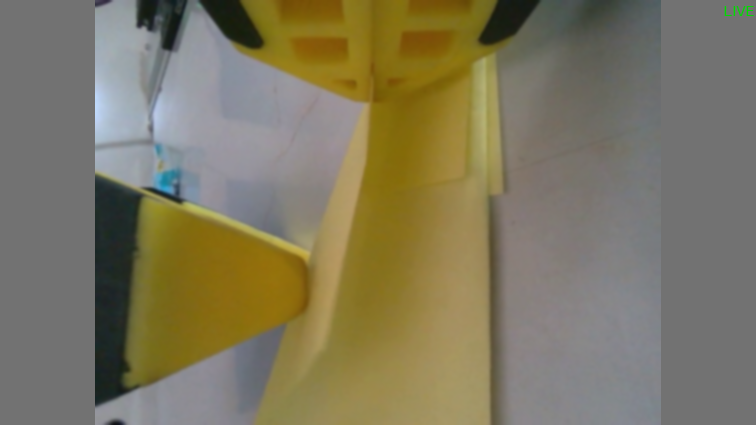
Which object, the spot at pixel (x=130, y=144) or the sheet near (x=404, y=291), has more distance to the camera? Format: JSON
{"answer": "spot at pixel (x=130, y=144)"}
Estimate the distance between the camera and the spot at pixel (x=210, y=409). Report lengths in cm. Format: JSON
{"answer_cm": 25.3}
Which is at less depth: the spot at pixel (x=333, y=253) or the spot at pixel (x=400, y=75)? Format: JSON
{"answer": "spot at pixel (x=400, y=75)"}
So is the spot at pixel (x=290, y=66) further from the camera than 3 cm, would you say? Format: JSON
{"answer": true}
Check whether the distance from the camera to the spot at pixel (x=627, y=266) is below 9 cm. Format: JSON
{"answer": true}
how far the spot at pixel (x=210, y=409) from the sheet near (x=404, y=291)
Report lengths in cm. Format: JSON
{"answer_cm": 23.6}
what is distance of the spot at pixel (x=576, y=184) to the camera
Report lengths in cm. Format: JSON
{"answer_cm": 6.3}
